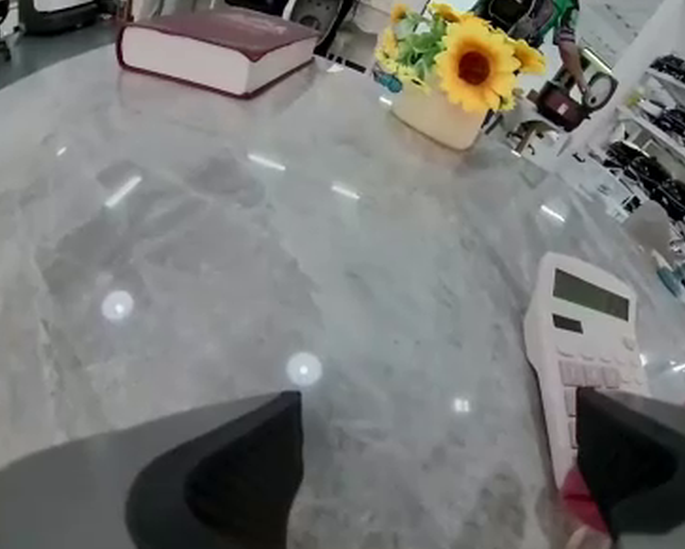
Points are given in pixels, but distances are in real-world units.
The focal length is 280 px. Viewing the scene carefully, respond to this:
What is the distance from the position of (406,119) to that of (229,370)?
0.334 meters

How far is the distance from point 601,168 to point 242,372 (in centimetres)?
266.9

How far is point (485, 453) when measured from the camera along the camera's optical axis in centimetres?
11.0

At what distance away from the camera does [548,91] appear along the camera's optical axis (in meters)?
1.176

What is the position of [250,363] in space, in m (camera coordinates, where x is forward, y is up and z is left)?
(0.118, -0.035, 0.038)

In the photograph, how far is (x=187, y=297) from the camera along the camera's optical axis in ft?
0.420

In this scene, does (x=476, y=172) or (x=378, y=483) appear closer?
(x=378, y=483)

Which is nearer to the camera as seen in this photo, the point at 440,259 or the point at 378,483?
the point at 378,483

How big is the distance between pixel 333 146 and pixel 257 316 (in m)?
0.170

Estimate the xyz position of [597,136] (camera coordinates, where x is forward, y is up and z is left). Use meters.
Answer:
(1.625, 1.219, -2.099)

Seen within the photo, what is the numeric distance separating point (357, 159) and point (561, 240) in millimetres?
253

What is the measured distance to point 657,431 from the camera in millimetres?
42

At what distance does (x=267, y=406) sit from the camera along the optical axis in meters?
0.099

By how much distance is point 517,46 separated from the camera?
0.726ft

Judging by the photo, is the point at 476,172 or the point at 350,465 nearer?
the point at 350,465

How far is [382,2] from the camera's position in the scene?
2.148 metres

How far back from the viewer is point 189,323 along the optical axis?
4.78 inches

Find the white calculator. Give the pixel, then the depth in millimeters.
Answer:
(584, 334), 137 millimeters

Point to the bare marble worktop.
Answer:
(168, 270)
